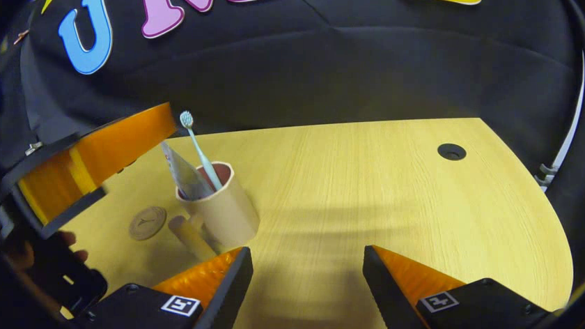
* **estimated depth of the round wooden coaster near (147, 222):** 34.5 centimeters
* **estimated depth of the cup near (223, 211):** 23.5 centimeters
* **estimated depth of the point at (137, 202):** 40.6 centimeters
* **estimated depth of the point at (125, 61):** 39.6 centimeters
* **estimated depth of the point at (284, 53):** 36.8 centimeters
* **estimated depth of the point at (353, 113):** 46.3 centimeters
